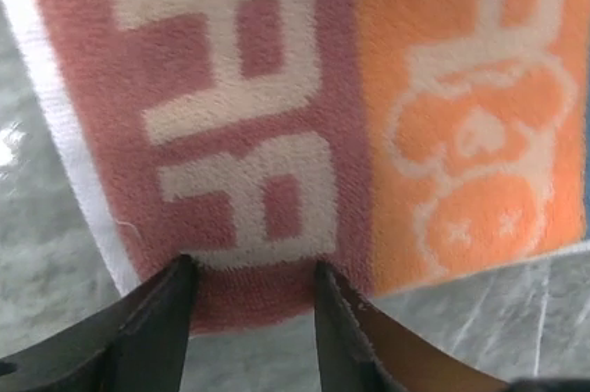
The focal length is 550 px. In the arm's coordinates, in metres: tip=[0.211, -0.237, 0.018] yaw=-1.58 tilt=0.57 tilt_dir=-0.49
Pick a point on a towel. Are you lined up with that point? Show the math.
Towel: pixel (411, 78)
Going straight down, the gripper lands at: (250, 272)
Gap right in the image ≈ 0.039 m
Gap up in the image ≈ 0.052 m
Image right, in the arm's axes = (cos(yaw), sin(yaw)) = (cos(-1.58), sin(-1.58)) = (-0.009, -1.000)
Image up, in the arm's axes = (-sin(yaw), cos(yaw)) = (1.000, -0.009)
Move = gap right * image right + gap up * image up = 0.039 * (-0.009, -1.000) + 0.052 * (1.000, -0.009) = (0.052, -0.039) m
Target = tip + move = (0.211, -0.237) + (0.052, -0.039) = (0.263, -0.276) m
Distance to move = sqrt(0.052^2 + (-0.039)^2) = 0.065 m
Lined up (within 0.02 m)? 0.065 >= 0.02, so no
